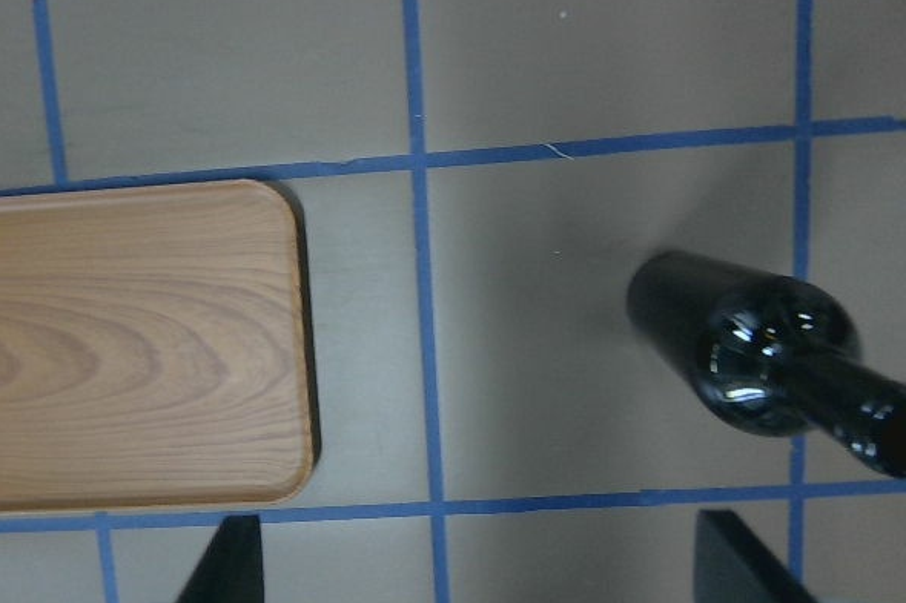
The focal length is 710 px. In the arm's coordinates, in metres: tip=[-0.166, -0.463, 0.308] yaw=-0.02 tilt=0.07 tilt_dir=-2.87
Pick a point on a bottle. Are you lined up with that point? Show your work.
Bottle: at (763, 345)
Spot straight below the gripper: (470, 301)
Error right in the picture ≈ 0.122 m
Error up in the picture ≈ 0.009 m, ignoring height (the point only appears below the landing spot because of the viewpoint)
Picture right, in the arm's axes = (cos(yaw), sin(yaw)) = (cos(-0.02), sin(-0.02)) = (1.000, -0.020)
Picture up, in the arm's axes = (-sin(yaw), cos(yaw)) = (0.020, 1.000)
Move = error right × picture right + error up × picture up = 0.122 × (1.000, -0.020) + 0.009 × (0.020, 1.000) = (0.122, 0.007) m
Goal = tip + move = (-0.166, -0.463) + (0.122, 0.007) = (-0.044, -0.456) m
Length of the move = √(0.122² + 0.007²) = 0.122 m
Lined up (within 0.02 m)? 0.122 ≥ 0.02, so no
